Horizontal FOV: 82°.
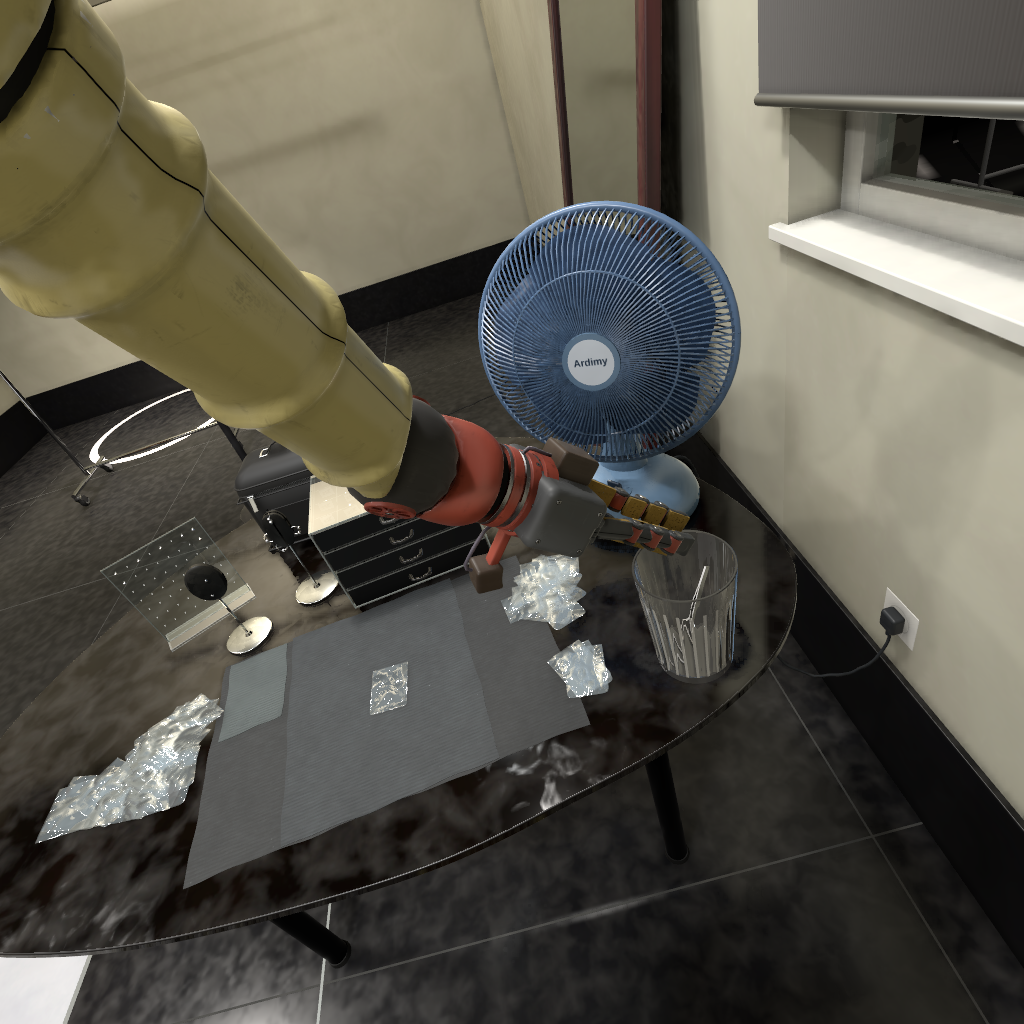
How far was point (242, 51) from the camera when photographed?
356.7cm

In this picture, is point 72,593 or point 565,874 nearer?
point 565,874

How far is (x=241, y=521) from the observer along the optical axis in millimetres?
2781

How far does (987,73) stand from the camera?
0.542m

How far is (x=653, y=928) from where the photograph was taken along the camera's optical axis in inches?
44.48

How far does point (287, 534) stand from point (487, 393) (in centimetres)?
235.8

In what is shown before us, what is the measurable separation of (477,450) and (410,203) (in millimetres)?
4371

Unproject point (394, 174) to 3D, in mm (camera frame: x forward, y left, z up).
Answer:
(4047, 808, 2320)

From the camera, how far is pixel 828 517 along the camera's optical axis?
3.854ft

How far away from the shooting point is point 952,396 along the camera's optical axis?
0.751 meters

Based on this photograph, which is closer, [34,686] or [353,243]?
[34,686]

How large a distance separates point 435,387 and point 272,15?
95.93 inches

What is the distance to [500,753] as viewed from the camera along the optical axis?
655mm

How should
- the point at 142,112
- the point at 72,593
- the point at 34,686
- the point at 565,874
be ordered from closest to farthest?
the point at 142,112 < the point at 565,874 < the point at 34,686 < the point at 72,593

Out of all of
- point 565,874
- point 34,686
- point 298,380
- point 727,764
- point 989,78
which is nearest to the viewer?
point 298,380

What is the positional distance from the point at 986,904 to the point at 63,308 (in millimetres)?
1457

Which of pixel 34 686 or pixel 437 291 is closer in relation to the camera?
pixel 34 686

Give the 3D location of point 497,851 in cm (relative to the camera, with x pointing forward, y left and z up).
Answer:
(131.6, 3.2, -75.9)

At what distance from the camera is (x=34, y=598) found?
2.737 meters

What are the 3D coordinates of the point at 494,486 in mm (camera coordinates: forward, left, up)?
(412, 12, 18)

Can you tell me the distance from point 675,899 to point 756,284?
1229 millimetres

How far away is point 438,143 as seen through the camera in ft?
13.049

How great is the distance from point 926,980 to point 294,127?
4.815 m
